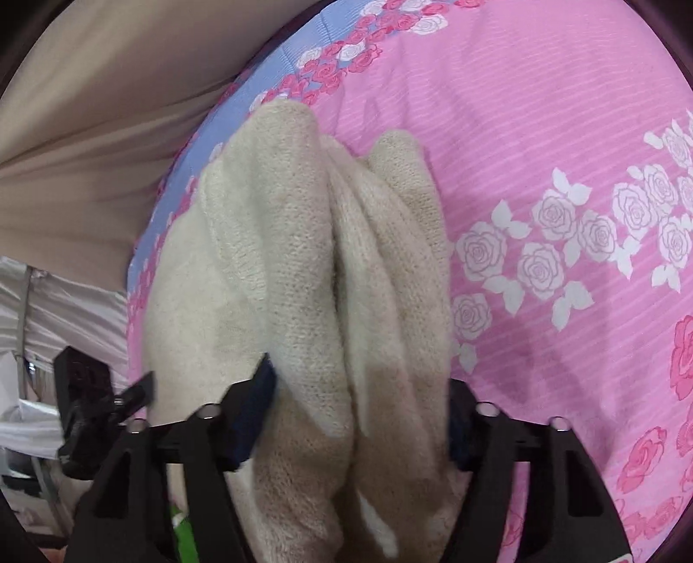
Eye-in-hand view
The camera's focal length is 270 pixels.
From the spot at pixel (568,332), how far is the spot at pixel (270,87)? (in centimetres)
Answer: Roughly 41.2 centimetres.
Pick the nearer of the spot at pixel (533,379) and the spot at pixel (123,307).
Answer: The spot at pixel (533,379).
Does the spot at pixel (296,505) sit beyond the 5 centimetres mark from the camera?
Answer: Yes.
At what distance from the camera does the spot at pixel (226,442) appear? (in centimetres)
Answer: Roughly 6.3 centimetres.
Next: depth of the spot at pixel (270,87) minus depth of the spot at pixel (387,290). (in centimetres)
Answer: Roughly 19.1 centimetres.
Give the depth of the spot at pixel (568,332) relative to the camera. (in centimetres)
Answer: Roughly 7.7 centimetres.
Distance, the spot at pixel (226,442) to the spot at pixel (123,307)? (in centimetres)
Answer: Roughly 98.4 centimetres.
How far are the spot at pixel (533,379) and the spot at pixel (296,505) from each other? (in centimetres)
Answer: Roughly 10.1 centimetres.
